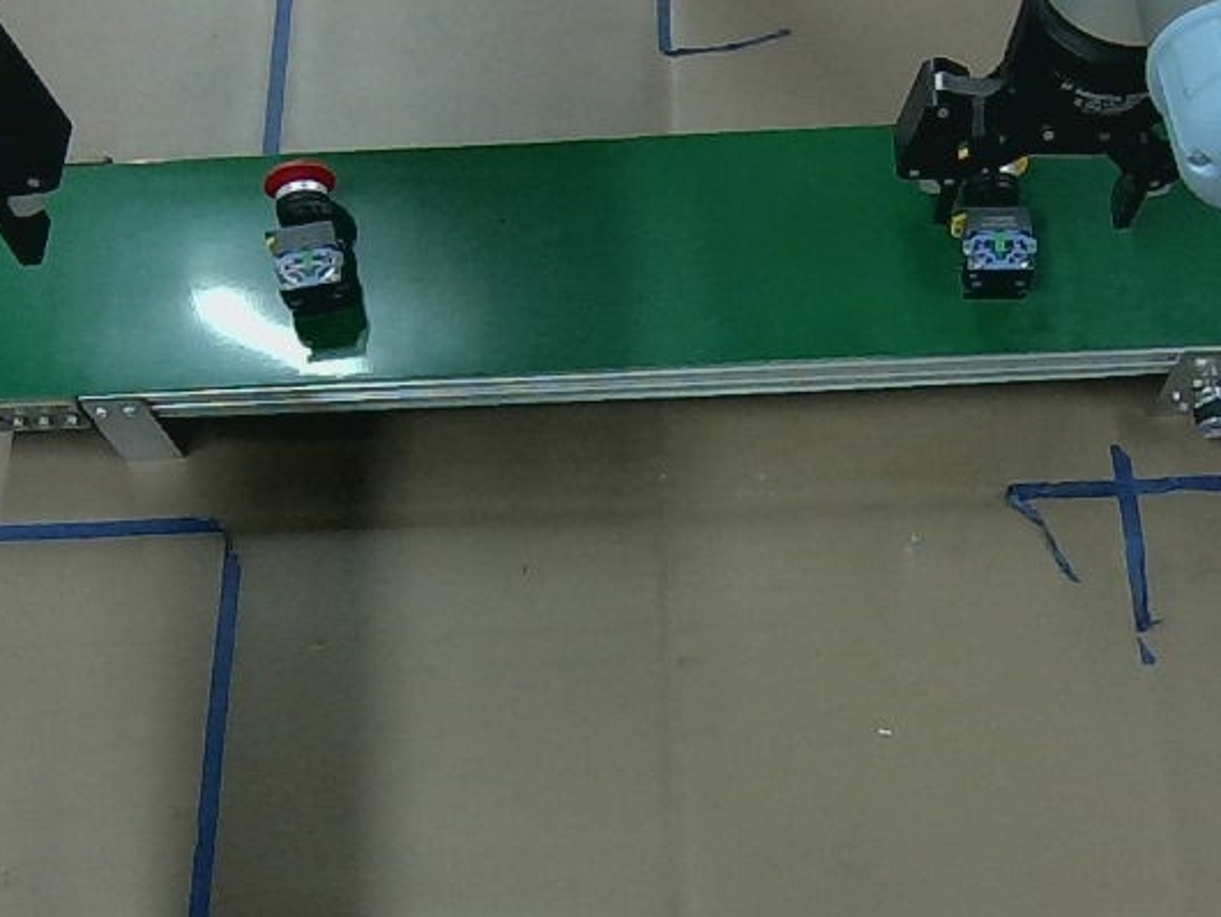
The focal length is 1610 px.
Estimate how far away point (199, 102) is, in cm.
102.8
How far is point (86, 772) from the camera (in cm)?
84.0
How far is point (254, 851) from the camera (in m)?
0.820
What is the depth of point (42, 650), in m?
0.871
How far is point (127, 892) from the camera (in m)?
0.811
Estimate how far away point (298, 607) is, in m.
0.870
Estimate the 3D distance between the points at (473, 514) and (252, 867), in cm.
22.1
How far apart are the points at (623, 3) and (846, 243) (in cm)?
27.5
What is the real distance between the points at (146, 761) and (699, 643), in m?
0.296
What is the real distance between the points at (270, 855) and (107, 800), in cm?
9.3
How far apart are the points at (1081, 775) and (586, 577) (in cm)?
27.6
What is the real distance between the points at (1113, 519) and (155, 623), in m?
0.521
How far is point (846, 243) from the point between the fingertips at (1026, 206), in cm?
9.9
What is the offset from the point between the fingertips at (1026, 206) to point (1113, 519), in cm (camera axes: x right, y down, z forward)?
5.8, 15.9, 4.6
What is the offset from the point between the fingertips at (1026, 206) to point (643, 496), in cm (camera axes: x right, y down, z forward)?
-19.5, 14.7, 6.8
